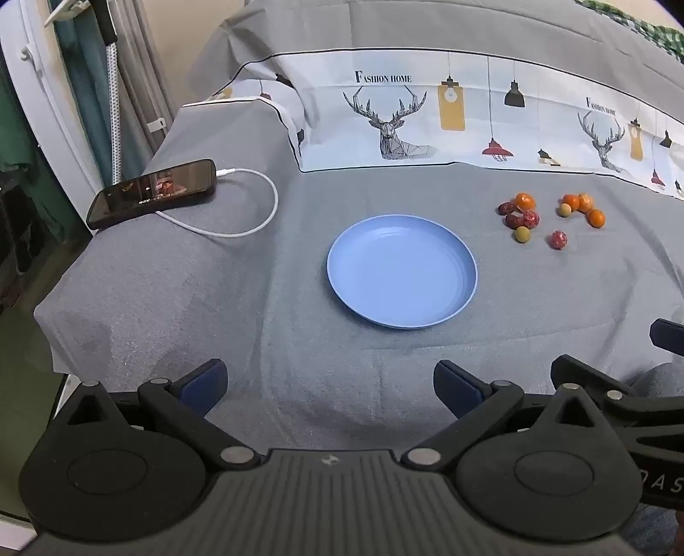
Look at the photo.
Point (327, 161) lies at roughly 25 in from the camera.
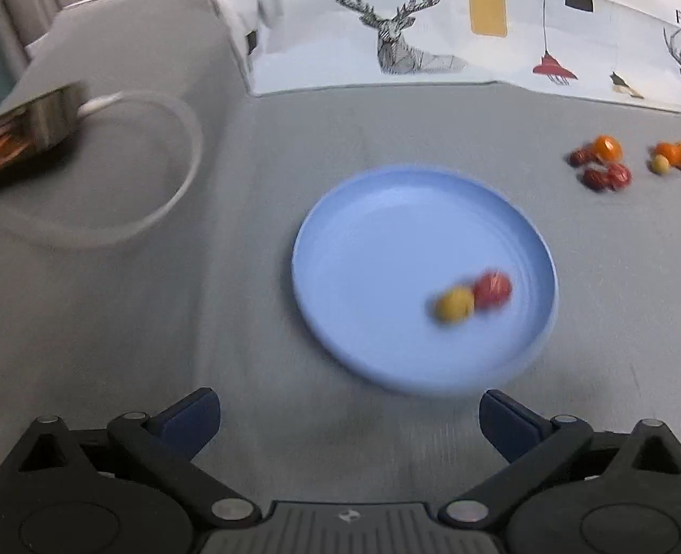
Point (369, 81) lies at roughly 19 in from the camera.
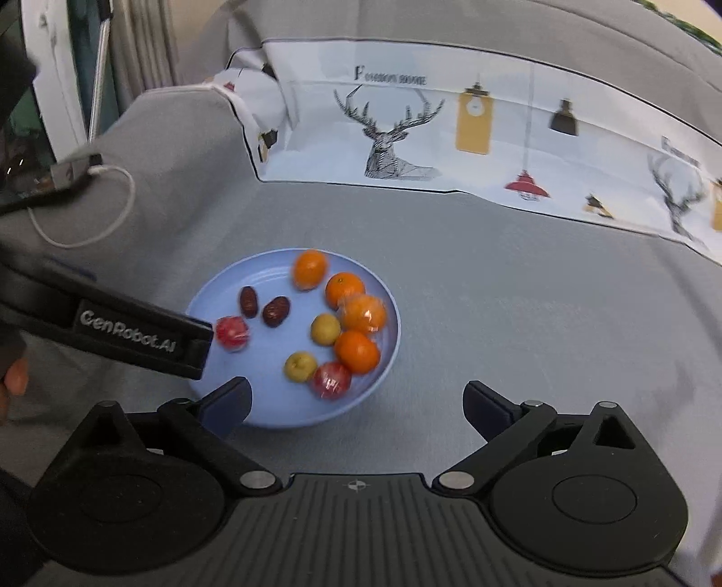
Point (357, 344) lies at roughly 11 in from the camera.
